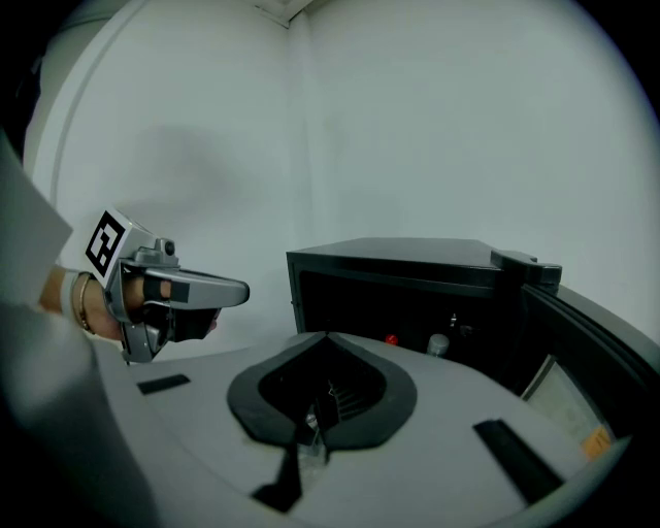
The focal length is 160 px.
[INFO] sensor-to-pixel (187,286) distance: 11.1 cm
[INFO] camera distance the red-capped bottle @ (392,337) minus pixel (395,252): 10.5 cm
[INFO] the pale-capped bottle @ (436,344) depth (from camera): 24.0 cm
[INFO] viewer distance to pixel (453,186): 35.9 cm
